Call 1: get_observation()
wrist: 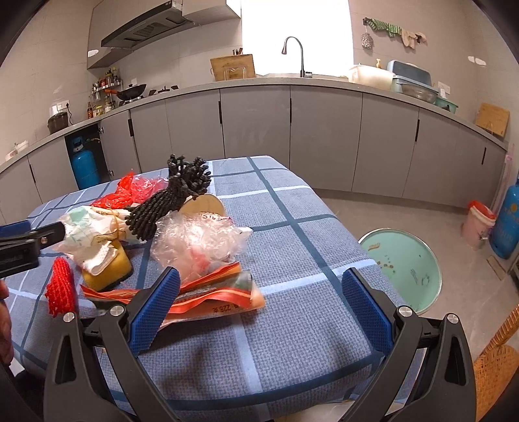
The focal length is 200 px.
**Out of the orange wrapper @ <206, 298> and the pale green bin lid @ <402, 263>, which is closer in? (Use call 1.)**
orange wrapper

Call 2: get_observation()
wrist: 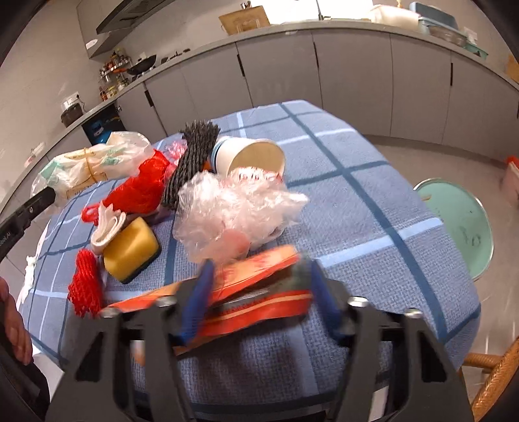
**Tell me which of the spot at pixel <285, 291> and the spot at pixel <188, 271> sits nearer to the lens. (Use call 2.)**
spot at pixel <285, 291>

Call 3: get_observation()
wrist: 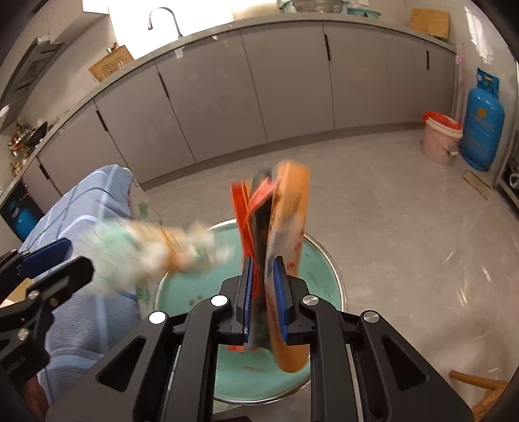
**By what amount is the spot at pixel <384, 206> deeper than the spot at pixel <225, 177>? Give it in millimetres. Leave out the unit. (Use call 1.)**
771

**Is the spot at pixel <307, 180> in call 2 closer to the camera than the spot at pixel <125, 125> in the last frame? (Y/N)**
Y.

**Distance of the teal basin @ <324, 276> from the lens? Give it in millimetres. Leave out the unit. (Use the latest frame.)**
203

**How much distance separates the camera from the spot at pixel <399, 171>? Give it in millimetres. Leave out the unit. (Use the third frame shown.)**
816

